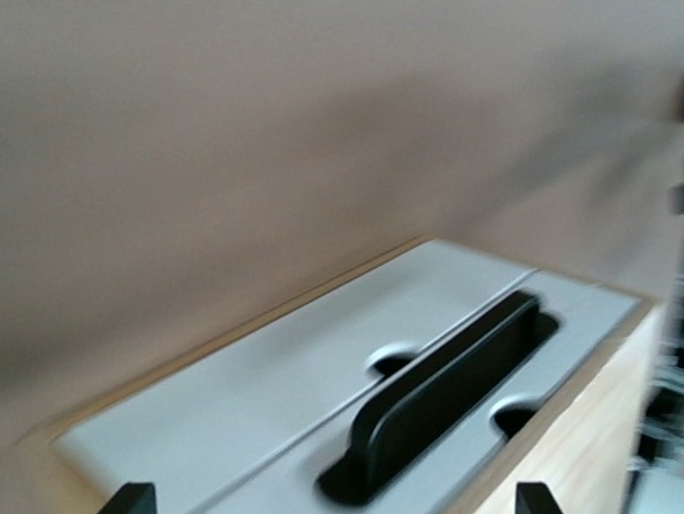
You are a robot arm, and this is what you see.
> Which has more distance from the camera: the spot at pixel (x=144, y=456) or the spot at pixel (x=268, y=39)?
spot at pixel (x=268, y=39)
> Tell me the distance between the camera and the spot at pixel (x=349, y=472). [centimeters]
28.7
> If you measured from the camera, would the spot at pixel (x=196, y=24) or the spot at pixel (x=672, y=50) be closer?
spot at pixel (x=196, y=24)
> Does the spot at pixel (x=407, y=380) or the spot at pixel (x=428, y=301) sit farther from the camera?
spot at pixel (x=428, y=301)
> What is the direct line distance between the spot at pixel (x=349, y=472) and the spot at pixel (x=144, y=456), in centimeters?
11.0
> What is the Euclidean distance between the spot at pixel (x=407, y=380) and the spot at pixel (x=268, y=39), in centimeters?
22.2
